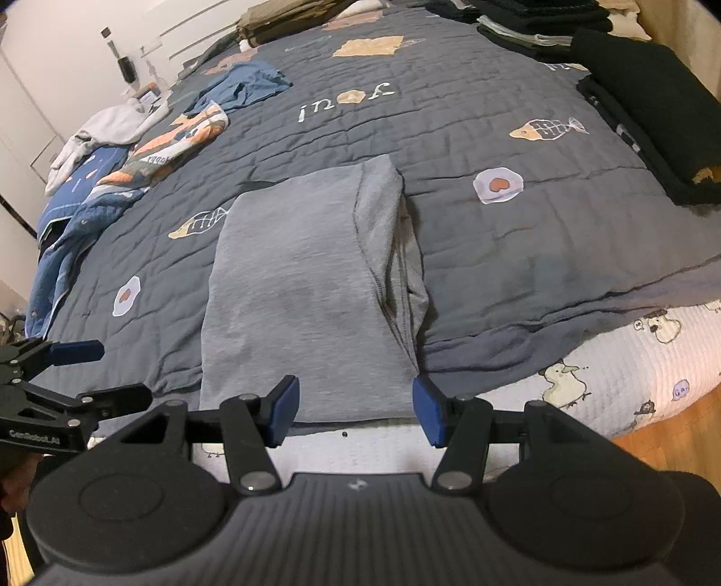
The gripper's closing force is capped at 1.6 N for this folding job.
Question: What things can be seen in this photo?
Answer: A folded grey garment, a dark quilted cover, a white printed sheet, stacks of dark clothes, a pile of blue, white and patterned clothes, and black grippers with blue tips.

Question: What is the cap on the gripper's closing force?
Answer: 1.6 N

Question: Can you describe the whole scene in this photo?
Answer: A robot gripper with blue-tipped fingers faces a bed covered by a dark quilted cover, with a folded grey garment lying in front of it. Dark folded clothes are stacked on the right, and blue, white and patterned clothes are heaped on the left. Another gripper is partly visible at the left edge.

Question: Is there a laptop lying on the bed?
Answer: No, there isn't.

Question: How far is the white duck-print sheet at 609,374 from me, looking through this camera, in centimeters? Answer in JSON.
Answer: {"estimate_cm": 24.6}

